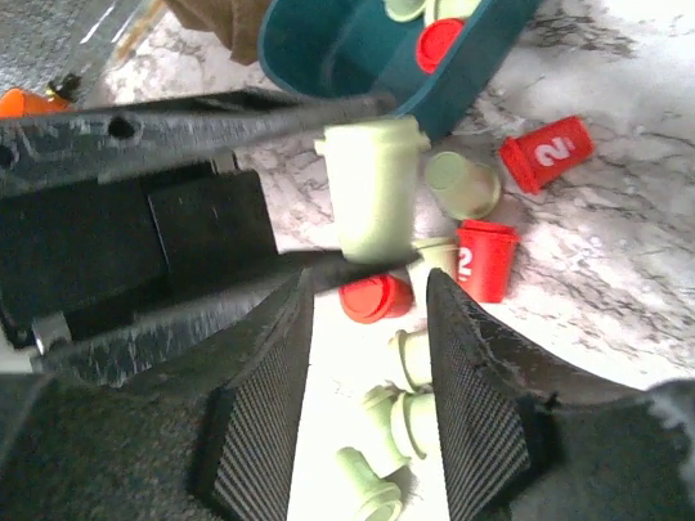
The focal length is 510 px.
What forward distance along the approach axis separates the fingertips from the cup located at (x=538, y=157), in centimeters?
11.7
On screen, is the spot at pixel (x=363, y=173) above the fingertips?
yes
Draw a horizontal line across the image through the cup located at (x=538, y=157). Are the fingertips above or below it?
below
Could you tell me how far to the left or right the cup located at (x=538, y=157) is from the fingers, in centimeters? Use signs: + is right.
9.1
